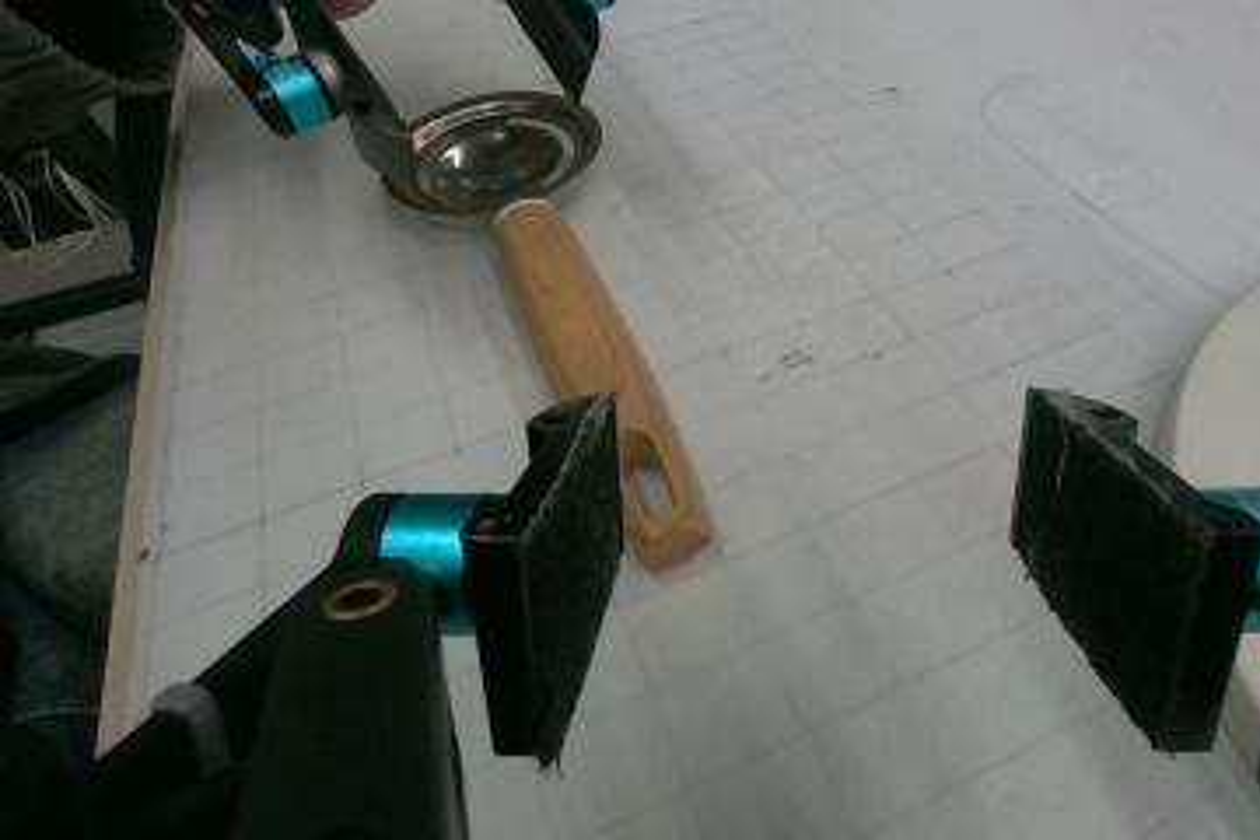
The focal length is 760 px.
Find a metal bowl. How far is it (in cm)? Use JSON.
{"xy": [502, 145], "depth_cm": 24.5}
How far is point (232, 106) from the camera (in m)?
0.321
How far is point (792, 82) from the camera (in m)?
0.299
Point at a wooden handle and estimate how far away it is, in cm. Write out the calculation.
Position in the image: (589, 358)
Endpoints: (557, 402), (641, 359)
Size in the image = sqrt((641 - 557)^2 + (402 - 359)^2) = 94 px
True size ≈ 2.3 cm
Depth = focal length * true size / size in the image = 760 * 2.3 / 94 = 18.6 cm
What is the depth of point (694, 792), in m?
0.136
